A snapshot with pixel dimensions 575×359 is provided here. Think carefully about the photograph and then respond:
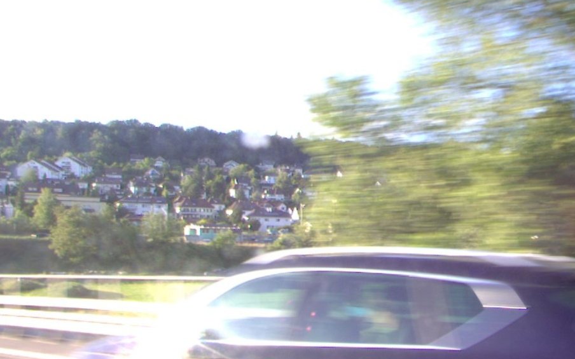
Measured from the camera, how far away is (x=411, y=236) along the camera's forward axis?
18.7 m

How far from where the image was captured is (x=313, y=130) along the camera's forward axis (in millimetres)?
19585

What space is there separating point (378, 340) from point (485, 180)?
530 inches

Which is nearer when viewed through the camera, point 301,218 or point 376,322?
point 376,322

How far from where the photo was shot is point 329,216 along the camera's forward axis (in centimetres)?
1867

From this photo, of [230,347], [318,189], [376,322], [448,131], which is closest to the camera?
[376,322]

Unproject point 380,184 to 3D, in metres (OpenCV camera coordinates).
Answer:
(2.85, 0.12, 19.07)

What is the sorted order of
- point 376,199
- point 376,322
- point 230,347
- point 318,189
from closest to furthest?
1. point 376,322
2. point 230,347
3. point 376,199
4. point 318,189

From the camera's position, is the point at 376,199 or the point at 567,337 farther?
the point at 376,199

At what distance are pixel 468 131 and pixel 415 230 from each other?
435 centimetres

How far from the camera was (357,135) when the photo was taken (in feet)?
59.6

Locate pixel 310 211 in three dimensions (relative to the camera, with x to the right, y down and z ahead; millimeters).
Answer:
(714, 926, 19087)

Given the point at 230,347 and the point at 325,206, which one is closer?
the point at 230,347

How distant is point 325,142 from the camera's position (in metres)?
18.8

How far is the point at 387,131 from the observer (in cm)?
1846

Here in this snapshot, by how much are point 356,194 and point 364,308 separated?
16.9 m

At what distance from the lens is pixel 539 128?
64.6 feet

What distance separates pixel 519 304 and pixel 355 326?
0.86 m

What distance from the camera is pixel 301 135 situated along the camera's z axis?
761 inches

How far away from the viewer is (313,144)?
18878 mm

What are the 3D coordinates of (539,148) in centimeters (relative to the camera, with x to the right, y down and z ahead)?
(742, -97, 1772)

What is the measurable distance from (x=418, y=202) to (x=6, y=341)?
11173mm

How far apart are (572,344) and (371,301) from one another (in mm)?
987
